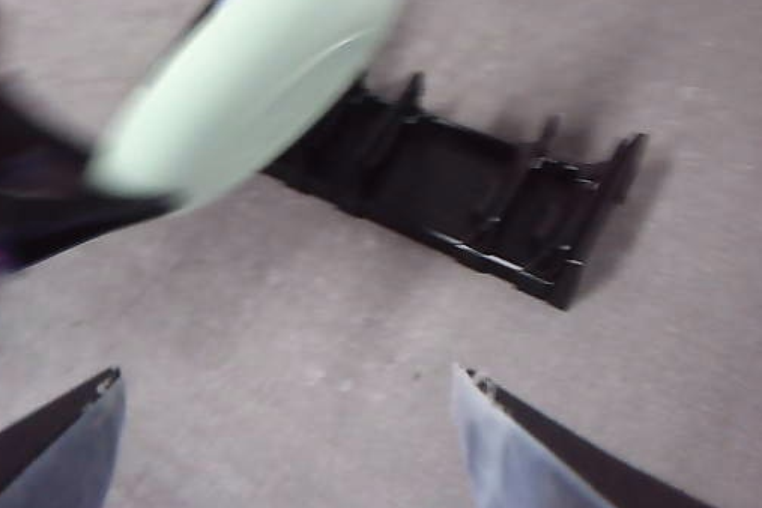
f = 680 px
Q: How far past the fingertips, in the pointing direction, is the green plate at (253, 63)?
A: 23.8 centimeters more.
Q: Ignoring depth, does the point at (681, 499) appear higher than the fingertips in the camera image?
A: No.
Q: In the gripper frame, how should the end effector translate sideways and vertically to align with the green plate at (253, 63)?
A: Move the gripper 2.4 centimeters to the left and 3.9 centimeters up.
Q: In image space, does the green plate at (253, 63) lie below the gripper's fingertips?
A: No.
